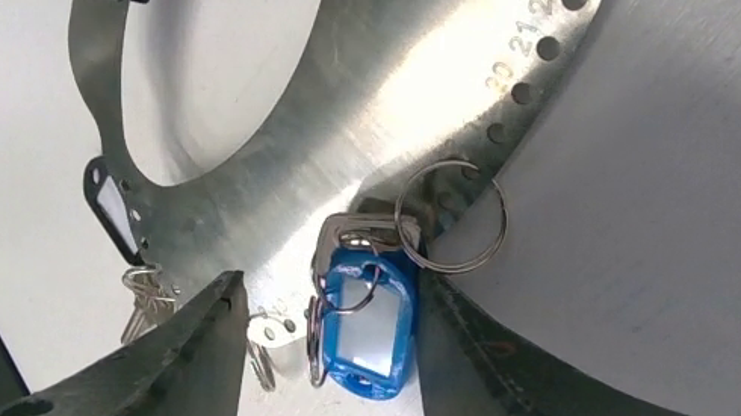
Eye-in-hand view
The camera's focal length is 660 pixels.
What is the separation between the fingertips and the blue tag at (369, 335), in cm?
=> Close to 1.6 centimeters.
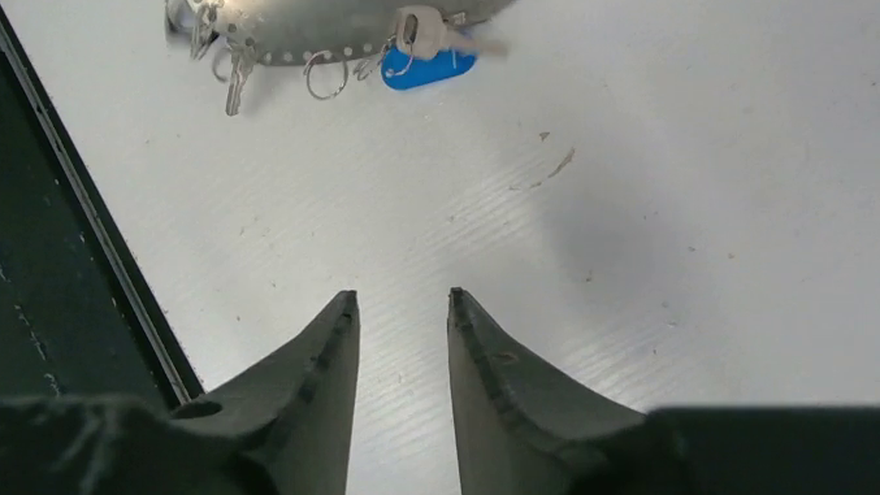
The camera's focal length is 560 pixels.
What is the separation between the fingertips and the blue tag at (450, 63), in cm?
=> Close to 17.3 centimeters.
